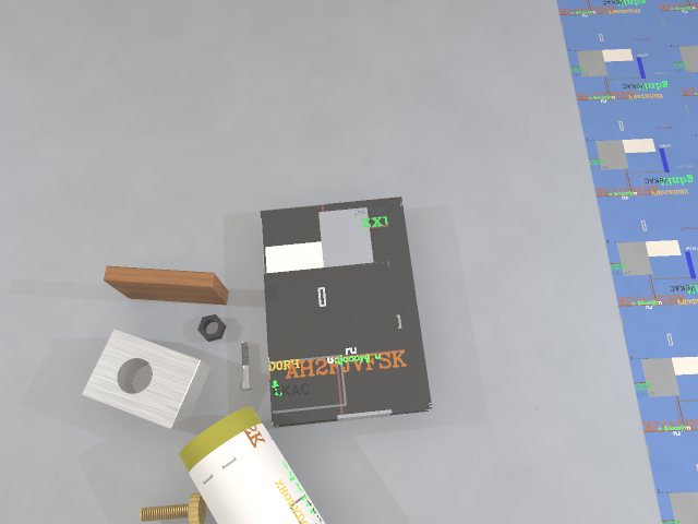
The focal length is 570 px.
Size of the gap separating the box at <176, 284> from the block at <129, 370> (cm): 3.3 cm
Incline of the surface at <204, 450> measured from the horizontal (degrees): 16 degrees
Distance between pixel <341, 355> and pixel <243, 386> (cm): 8.4 cm
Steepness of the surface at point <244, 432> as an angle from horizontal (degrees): 41 degrees
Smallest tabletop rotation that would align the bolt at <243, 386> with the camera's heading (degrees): 4 degrees
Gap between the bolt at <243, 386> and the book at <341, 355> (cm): 1.6 cm
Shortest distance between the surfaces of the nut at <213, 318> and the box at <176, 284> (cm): 1.1 cm
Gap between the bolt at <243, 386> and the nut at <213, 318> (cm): 1.8 cm
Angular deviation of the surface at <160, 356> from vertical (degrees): 90 degrees
